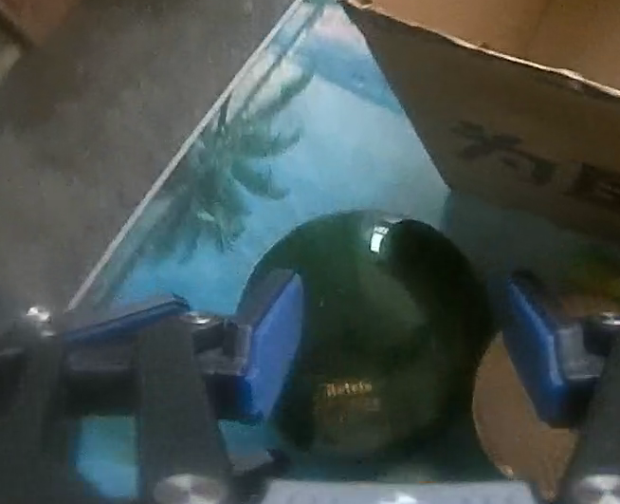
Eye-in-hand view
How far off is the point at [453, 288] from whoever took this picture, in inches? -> ~8.2 inches
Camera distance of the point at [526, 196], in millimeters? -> ~223 millimeters
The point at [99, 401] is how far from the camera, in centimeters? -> ~9.4 centimeters
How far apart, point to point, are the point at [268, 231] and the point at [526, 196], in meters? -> ~0.114 meters
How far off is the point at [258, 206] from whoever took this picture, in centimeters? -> ~30.3 centimeters
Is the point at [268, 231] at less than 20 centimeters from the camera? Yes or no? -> no
